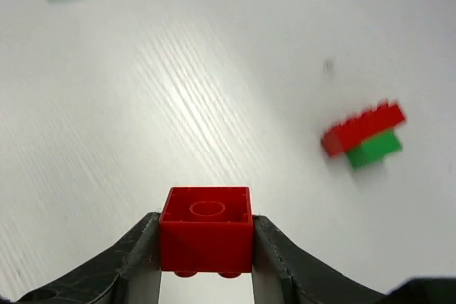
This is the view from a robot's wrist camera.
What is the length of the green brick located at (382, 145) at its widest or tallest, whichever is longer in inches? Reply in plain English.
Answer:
From one end to the other, the green brick located at (382, 145) is roughly 1.6 inches.
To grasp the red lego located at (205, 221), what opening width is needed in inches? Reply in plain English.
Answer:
The true width of the red lego located at (205, 221) is 1.2 inches.
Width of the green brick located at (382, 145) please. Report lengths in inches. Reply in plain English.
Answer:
Measured across, the green brick located at (382, 145) comes to 0.8 inches.
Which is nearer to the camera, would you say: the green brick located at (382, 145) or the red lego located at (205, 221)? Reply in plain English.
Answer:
For the green brick located at (382, 145) versus the red lego located at (205, 221), closer to the camera is the red lego.
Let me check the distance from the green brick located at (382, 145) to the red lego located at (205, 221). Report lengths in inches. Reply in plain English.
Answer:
The estimated distance from the red lego located at (205, 221) to the green brick located at (382, 145) is 9.0 inches.
